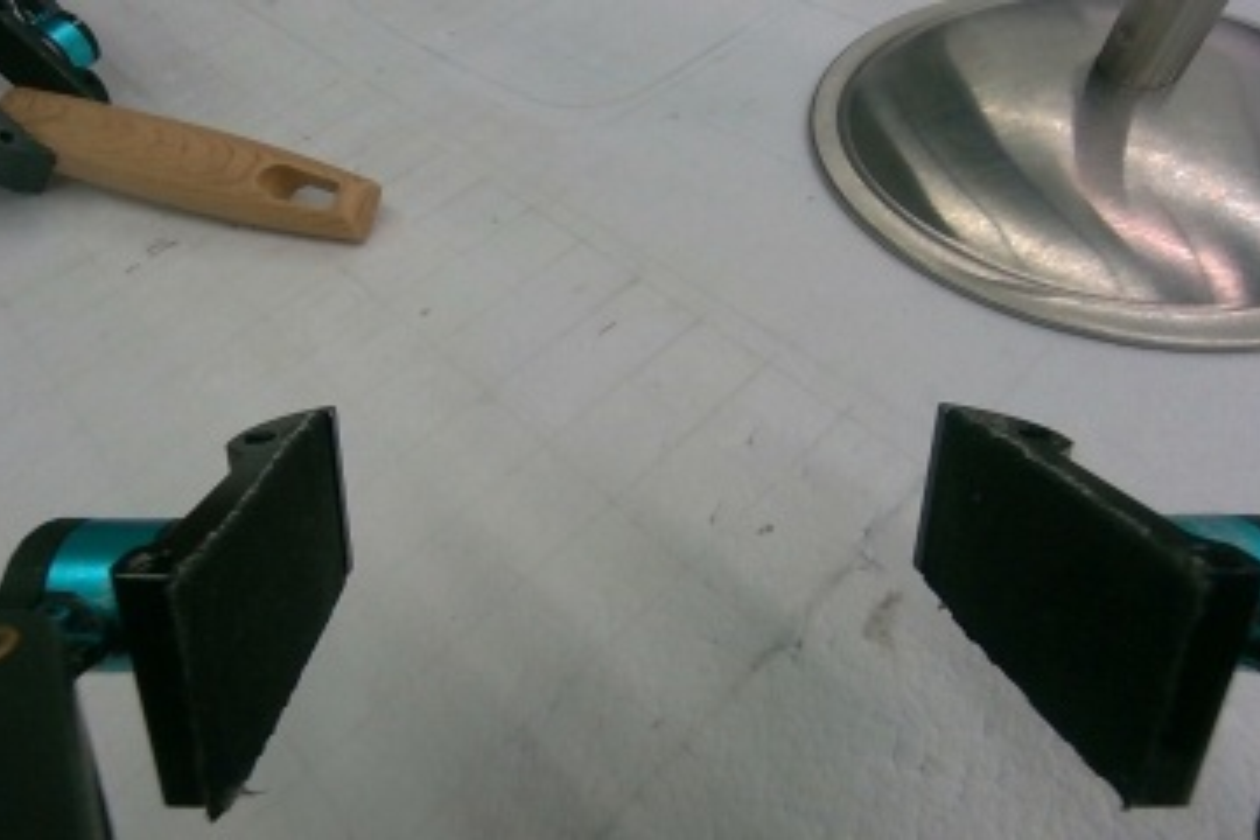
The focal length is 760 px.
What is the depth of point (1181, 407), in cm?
14.9
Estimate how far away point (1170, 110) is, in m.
0.189
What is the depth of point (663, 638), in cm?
13.1
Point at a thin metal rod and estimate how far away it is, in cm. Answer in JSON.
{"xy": [1153, 64], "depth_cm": 17.9}
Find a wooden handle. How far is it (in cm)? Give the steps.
Location: (180, 166)
Edges: (176, 204), (196, 126)
Apparent size = √((196 - 176)² + (204 - 126)²) = 81 px
True size ≈ 2.2 cm
Distance from the camera = focal length · true size / apparent size = 760 · 2.2 / 81 = 20.6 cm
